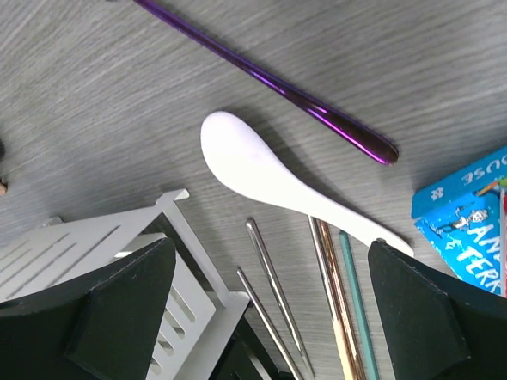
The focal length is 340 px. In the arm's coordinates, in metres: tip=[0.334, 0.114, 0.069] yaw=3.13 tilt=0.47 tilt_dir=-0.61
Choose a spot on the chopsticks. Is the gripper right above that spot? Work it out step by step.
Chopsticks: at (339, 318)
Going straight down, the gripper lands at: (301, 197)
Offset right in the picture: about 0.030 m
Offset up in the picture: about -0.103 m
Picture right, in the arm's axes = (cos(yaw), sin(yaw)) = (cos(3.13), sin(3.13)) = (-1.000, 0.012)
Picture up, in the arm's axes = (-sin(yaw), cos(yaw)) = (-0.012, -1.000)
Move = offset right * picture right + offset up * picture up = 0.030 * (-1.000, 0.012) + (-0.103) * (-0.012, -1.000) = (-0.029, 0.103) m
Target = tip + move = (0.334, 0.114) + (-0.029, 0.103) = (0.305, 0.217) m
Distance to move = sqrt((-0.029)^2 + 0.103^2) = 0.107 m
Lined up (within 0.02 m)? 0.107 >= 0.02, so no
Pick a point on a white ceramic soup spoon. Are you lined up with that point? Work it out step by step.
White ceramic soup spoon: at (258, 176)
Going straight down, the gripper lands at: (301, 197)
Offset right in the picture: about -0.022 m
Offset up in the picture: about 0.012 m
Picture right, in the arm's axes = (cos(yaw), sin(yaw)) = (cos(3.13), sin(3.13)) = (-1.000, 0.012)
Picture up, in the arm's axes = (-sin(yaw), cos(yaw)) = (-0.012, -1.000)
Move = offset right * picture right + offset up * picture up = -0.022 * (-1.000, 0.012) + 0.012 * (-0.012, -1.000) = (0.022, -0.012) m
Target = tip + move = (0.334, 0.114) + (0.022, -0.012) = (0.356, 0.102) m
Distance to move = sqrt(0.022^2 + (-0.012)^2) = 0.025 m
Lined up (within 0.02 m)? 0.025 >= 0.02, so no
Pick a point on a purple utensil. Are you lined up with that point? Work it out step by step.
Purple utensil: at (275, 86)
Going straight down, the gripper lands at: (301, 197)
Offset right in the picture: about -0.018 m
Offset up in the picture: about 0.056 m
Picture right, in the arm's axes = (cos(yaw), sin(yaw)) = (cos(3.13), sin(3.13)) = (-1.000, 0.012)
Picture up, in the arm's axes = (-sin(yaw), cos(yaw)) = (-0.012, -1.000)
Move = offset right * picture right + offset up * picture up = -0.018 * (-1.000, 0.012) + 0.056 * (-0.012, -1.000) = (0.017, -0.056) m
Target = tip + move = (0.334, 0.114) + (0.017, -0.056) = (0.351, 0.058) m
Distance to move = sqrt(0.017^2 + (-0.056)^2) = 0.059 m
Lined up (within 0.02 m)? 0.059 >= 0.02, so no
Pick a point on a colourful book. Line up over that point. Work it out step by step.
Colourful book: at (481, 214)
Going straight down, the gripper lands at: (301, 197)
Offset right in the picture: about 0.082 m
Offset up in the picture: about 0.019 m, after correcting for the viewing angle (in raw pixels, the point is below the landing spot)
Picture right, in the arm's axes = (cos(yaw), sin(yaw)) = (cos(3.13), sin(3.13)) = (-1.000, 0.012)
Picture up, in the arm's axes = (-sin(yaw), cos(yaw)) = (-0.012, -1.000)
Move = offset right * picture right + offset up * picture up = 0.082 * (-1.000, 0.012) + 0.019 * (-0.012, -1.000) = (-0.082, -0.018) m
Target = tip + move = (0.334, 0.114) + (-0.082, -0.018) = (0.252, 0.096) m
Distance to move = sqrt((-0.082)^2 + (-0.018)^2) = 0.084 m
Lined up before moving (within 0.02 m)? 0.084 >= 0.02, so no
